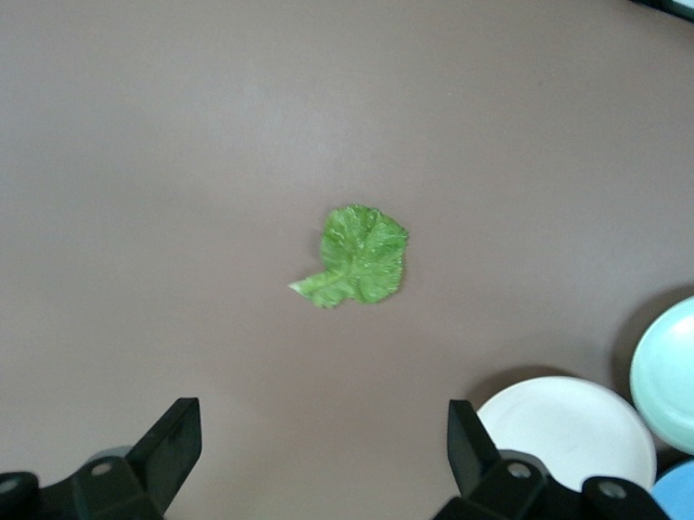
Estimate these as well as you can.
Please identify which of the spot at 561,39 and the spot at 119,349 is nearest the camera.
Options: the spot at 119,349 | the spot at 561,39
the spot at 561,39
Which is the far one, the spot at 29,142 or the spot at 400,44?
Options: the spot at 400,44 | the spot at 29,142
the spot at 29,142
what is distance of the spot at 405,25 to the camera
Options: 29 cm | 52 cm | 163 cm | 92 cm
52 cm
closest to cam between the spot at 672,209 and the spot at 105,87?
Options: the spot at 672,209 | the spot at 105,87
the spot at 672,209
how far between the spot at 400,44 and the spot at 29,142
Options: 106 cm | 55 cm
55 cm
Give an estimate of the distance between the spot at 119,349 and the spot at 405,25.
Options: 60 cm | 174 cm | 102 cm
60 cm
